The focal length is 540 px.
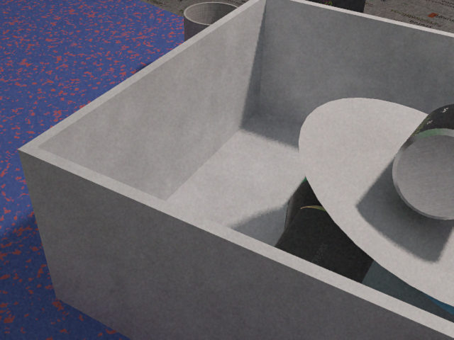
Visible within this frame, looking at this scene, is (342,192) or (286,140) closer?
(342,192)

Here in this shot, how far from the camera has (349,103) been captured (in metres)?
0.53

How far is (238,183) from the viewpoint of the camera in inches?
25.10

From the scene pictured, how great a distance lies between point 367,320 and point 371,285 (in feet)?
0.74

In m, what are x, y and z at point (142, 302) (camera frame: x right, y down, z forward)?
(-0.066, 0.104, 0.424)

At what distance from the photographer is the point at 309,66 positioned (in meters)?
0.69

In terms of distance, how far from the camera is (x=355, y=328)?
0.31 m

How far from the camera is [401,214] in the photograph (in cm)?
45.7

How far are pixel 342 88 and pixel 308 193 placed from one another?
20.1 centimetres

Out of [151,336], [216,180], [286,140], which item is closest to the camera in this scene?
[151,336]

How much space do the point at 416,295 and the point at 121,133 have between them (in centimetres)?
31.5

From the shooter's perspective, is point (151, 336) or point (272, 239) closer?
point (151, 336)

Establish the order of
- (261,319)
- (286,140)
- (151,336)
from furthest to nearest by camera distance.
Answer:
1. (286,140)
2. (151,336)
3. (261,319)

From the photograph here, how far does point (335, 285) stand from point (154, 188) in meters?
0.31

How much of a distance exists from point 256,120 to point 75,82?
0.29 metres

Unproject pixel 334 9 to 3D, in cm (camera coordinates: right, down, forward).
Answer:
(12.6, -18.8, 63.3)

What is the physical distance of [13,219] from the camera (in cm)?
58.4

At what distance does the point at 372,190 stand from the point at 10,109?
20.77 inches

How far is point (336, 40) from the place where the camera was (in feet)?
2.13

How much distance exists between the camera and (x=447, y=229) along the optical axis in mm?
462

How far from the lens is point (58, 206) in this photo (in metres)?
0.41

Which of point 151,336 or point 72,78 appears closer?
point 151,336

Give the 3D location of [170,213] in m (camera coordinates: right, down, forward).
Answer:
(-0.036, 0.028, 0.348)
